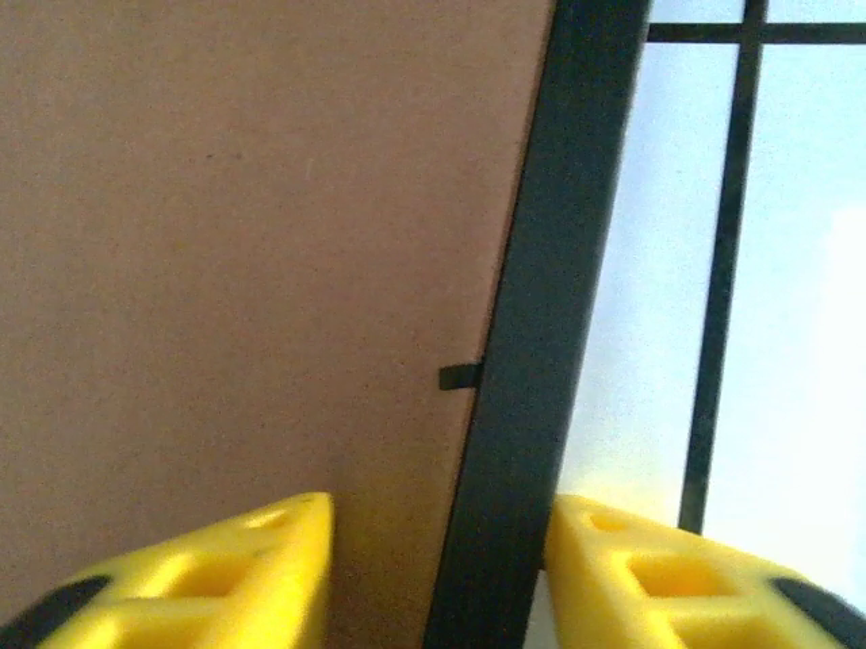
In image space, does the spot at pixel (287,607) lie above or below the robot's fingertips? Below.
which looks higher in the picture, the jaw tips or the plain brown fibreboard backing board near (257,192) The plain brown fibreboard backing board near (257,192).
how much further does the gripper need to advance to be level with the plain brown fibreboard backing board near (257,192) 43 mm.
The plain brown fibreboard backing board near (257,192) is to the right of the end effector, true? No.
